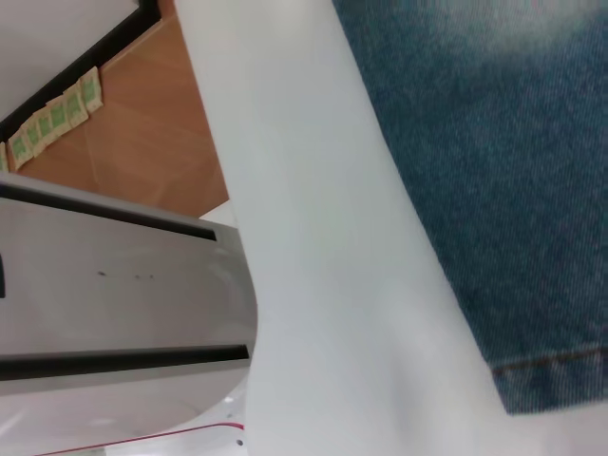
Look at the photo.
Operator: Does the brown floor at (143, 123) or point (341, 353) sit farther from the camera?
1) point (341, 353)
2) the brown floor at (143, 123)
Robot: 2)
Operator: Work out whether point (178, 170) or point (199, 267) is the more distant one.
1) point (178, 170)
2) point (199, 267)
Robot: 1)
Operator: Depth to point (545, 323), please.
1) 0.31 m
2) 0.20 m
Robot: 2)
Operator: Check which of point (425, 358) and point (82, 115) is farther from the camera.
1) point (425, 358)
2) point (82, 115)
Robot: 2)
Operator: Depth of point (231, 427) from the viewer?
1) 0.39 m
2) 0.20 m
3) 0.77 m
Robot: 3)
